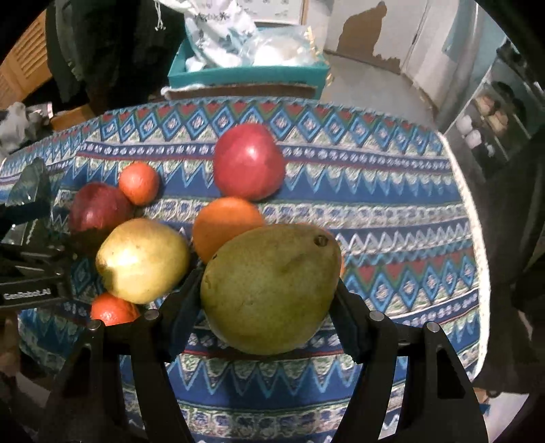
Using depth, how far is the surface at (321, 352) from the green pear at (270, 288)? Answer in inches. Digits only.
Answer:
5.1
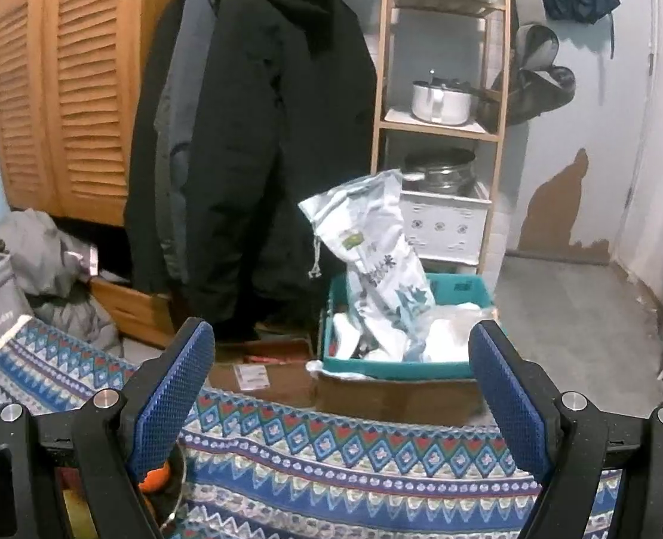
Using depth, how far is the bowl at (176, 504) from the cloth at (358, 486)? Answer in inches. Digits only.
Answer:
8.8
